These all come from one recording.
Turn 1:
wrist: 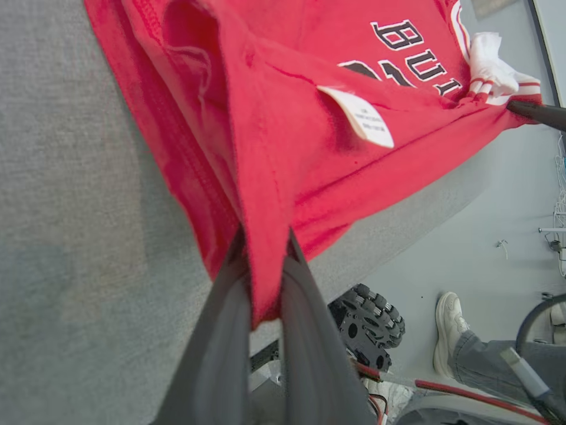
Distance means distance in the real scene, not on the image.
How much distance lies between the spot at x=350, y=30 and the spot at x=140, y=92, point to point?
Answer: 17.7 cm
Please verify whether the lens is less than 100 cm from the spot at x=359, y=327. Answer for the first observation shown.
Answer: Yes
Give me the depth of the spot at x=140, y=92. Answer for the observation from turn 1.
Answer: 12.2 cm
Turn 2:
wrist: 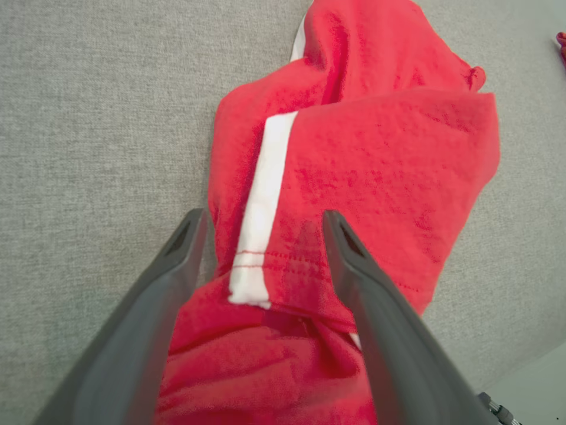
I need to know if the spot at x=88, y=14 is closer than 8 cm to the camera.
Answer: No
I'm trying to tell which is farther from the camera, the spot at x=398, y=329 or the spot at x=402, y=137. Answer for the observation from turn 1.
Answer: The spot at x=398, y=329
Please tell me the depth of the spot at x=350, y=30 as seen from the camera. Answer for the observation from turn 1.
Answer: 22.3 cm
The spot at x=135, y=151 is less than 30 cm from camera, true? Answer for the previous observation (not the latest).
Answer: Yes
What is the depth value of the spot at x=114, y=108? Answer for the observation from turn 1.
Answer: 11.9 cm
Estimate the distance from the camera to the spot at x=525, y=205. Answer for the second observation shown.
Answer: 26.3 cm
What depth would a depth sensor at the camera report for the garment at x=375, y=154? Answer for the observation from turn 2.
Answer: 12.3 cm
